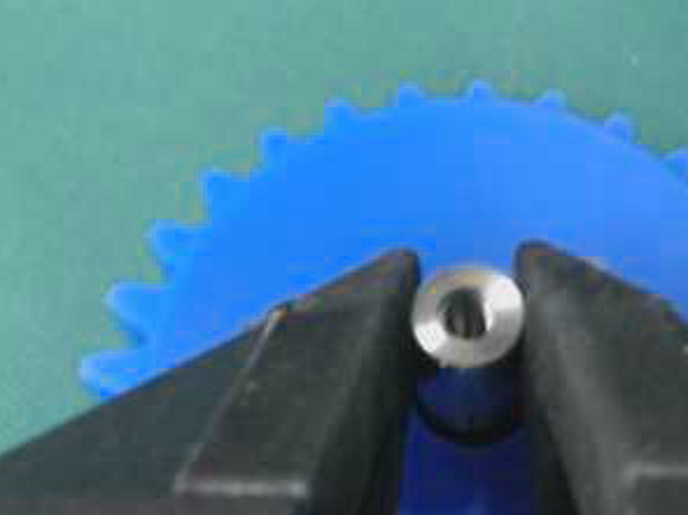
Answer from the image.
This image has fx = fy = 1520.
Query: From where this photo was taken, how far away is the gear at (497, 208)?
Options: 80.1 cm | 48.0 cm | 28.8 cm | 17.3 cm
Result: 17.3 cm
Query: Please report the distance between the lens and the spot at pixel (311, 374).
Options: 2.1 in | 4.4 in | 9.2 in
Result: 4.4 in
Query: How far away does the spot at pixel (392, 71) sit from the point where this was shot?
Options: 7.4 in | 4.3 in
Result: 7.4 in
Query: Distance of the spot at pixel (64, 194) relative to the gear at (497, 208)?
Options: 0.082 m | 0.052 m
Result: 0.052 m
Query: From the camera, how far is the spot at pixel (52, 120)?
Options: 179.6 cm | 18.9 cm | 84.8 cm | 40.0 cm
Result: 18.9 cm
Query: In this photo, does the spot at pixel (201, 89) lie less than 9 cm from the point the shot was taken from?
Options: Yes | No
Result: No
